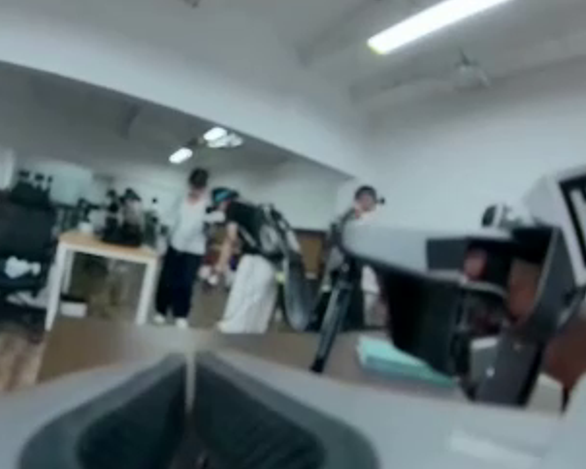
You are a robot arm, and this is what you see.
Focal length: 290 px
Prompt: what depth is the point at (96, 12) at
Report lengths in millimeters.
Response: 1811 millimeters, roughly.

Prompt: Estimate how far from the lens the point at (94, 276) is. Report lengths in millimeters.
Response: It's roughly 3530 millimeters from the lens.

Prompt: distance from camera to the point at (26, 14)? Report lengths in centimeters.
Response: About 140.0 centimeters from the camera.

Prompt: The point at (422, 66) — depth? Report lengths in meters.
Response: That's 3.070 meters.

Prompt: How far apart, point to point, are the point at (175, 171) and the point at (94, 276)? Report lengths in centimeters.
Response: Roughly 217.6 centimeters.

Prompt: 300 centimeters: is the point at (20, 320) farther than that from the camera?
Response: nope

